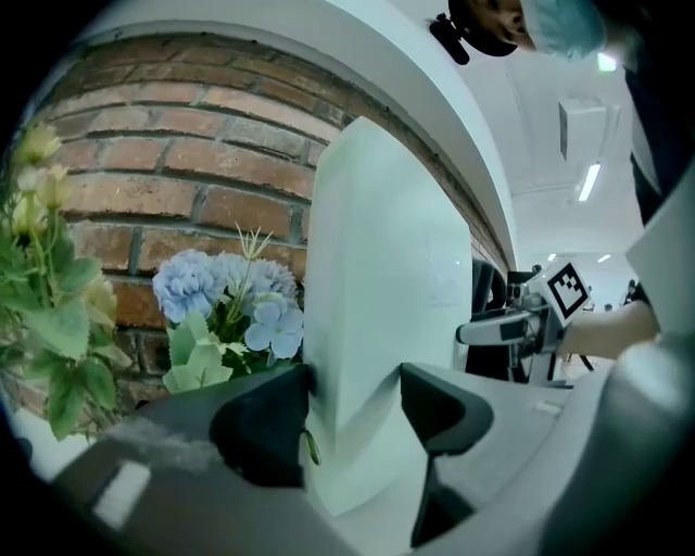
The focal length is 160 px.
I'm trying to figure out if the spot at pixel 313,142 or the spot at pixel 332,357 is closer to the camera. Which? The spot at pixel 332,357
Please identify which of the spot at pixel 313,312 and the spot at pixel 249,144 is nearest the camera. The spot at pixel 313,312
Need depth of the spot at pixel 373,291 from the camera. About 0.075 metres
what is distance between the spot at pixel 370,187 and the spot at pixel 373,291 About 0.052 metres
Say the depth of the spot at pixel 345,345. About 0.067 metres
